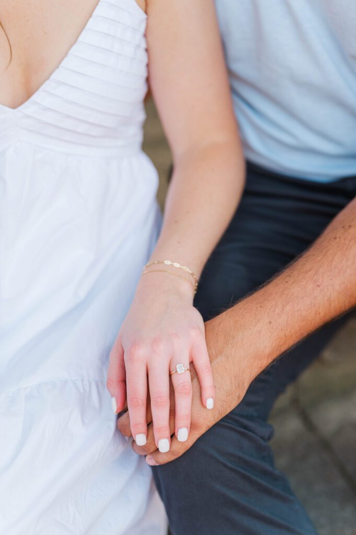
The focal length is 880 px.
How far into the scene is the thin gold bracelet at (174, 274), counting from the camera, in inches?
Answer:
Close to 34.6 in.
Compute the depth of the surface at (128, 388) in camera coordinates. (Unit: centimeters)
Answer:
Looks like 81.1 cm.
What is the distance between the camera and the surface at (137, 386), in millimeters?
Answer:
Looks like 808 mm.
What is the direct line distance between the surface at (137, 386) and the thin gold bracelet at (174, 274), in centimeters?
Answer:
~12.9 cm
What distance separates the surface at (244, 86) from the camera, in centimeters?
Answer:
It's about 104.9 cm away.
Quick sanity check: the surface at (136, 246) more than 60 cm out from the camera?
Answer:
yes
